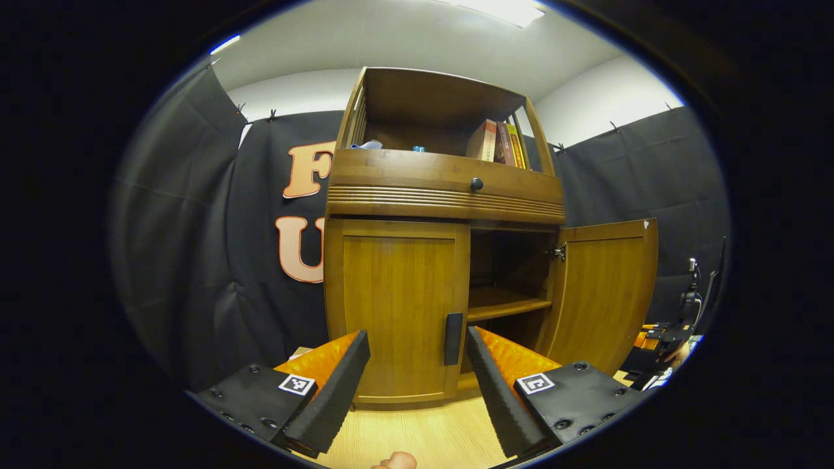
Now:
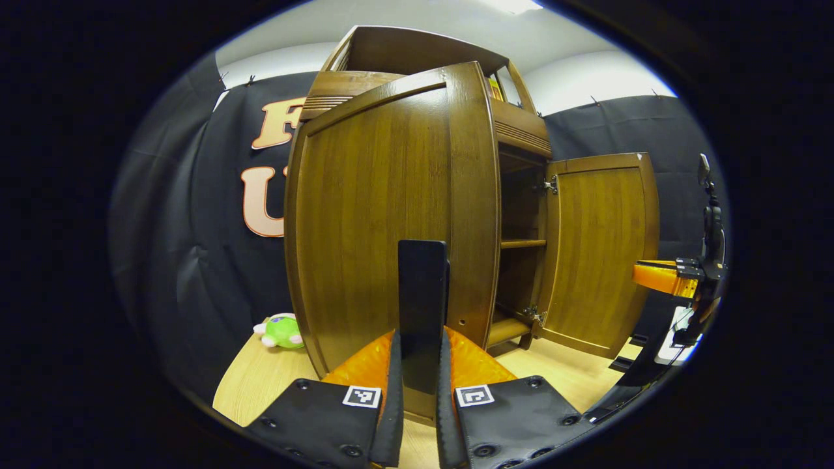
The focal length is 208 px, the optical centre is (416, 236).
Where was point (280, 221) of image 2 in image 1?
[315, 270]
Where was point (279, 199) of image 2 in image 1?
[313, 250]
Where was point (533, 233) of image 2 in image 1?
[542, 293]
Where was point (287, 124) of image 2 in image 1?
[314, 172]
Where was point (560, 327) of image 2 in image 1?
hidden
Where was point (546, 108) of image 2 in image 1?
[567, 138]
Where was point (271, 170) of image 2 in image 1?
[303, 221]
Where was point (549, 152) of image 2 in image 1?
[562, 217]
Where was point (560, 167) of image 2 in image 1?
[569, 234]
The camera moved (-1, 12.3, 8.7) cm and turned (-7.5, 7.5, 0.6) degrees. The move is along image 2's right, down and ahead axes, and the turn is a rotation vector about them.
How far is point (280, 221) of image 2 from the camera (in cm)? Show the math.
Match in image 1: (315, 270)
Lens distortion: too large to triangulate
Depth ≈ 67.3 cm
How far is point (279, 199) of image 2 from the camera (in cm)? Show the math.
Match in image 1: (313, 250)
Lens distortion: too large to triangulate
Depth ≈ 66.7 cm
